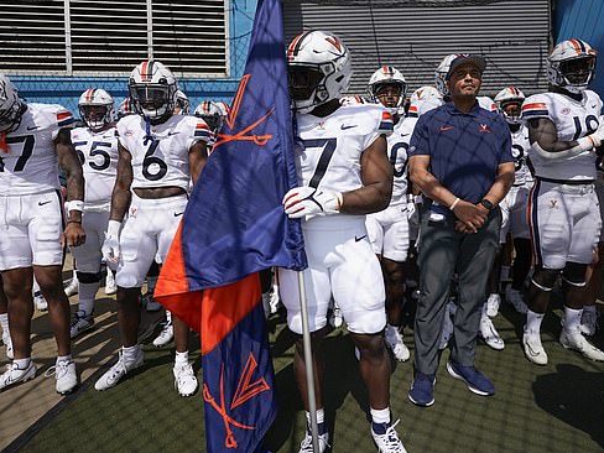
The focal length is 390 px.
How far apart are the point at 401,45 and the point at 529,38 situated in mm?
2877

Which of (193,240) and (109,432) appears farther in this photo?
(109,432)

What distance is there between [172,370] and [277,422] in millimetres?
1280

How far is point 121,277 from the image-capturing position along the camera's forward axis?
10.5ft

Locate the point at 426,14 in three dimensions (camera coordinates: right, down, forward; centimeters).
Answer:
(293, -502, 919)

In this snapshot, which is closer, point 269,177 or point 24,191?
point 269,177

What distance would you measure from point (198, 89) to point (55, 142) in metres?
6.11

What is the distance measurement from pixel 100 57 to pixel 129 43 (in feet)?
2.28

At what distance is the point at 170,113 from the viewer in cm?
332

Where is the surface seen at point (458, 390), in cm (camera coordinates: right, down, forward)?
(125, 131, 318)

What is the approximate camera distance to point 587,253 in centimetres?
344

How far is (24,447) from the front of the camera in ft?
8.57

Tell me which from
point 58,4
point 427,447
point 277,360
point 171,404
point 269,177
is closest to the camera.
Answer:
point 269,177

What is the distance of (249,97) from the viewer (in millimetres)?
2114

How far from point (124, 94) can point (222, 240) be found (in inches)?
317

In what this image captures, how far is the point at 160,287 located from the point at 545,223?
10.3 ft

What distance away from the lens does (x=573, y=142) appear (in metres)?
3.16

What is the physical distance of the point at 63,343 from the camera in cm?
332

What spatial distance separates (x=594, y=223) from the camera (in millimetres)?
3358

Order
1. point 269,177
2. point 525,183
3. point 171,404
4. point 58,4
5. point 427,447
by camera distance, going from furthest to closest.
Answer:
point 58,4 → point 525,183 → point 171,404 → point 427,447 → point 269,177

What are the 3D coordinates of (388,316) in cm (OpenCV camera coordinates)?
(83, 87, 382)

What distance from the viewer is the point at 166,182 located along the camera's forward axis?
3.27 meters

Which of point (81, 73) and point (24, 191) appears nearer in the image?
point (24, 191)
